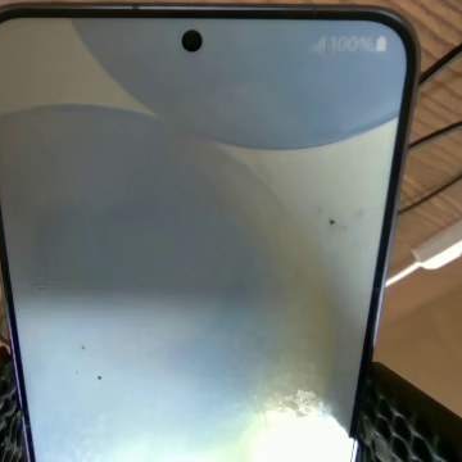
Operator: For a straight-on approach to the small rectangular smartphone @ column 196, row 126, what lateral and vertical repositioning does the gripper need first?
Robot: right: 0.0 in; up: 2.2 in
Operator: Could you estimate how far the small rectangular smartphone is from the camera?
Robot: 2.8 in
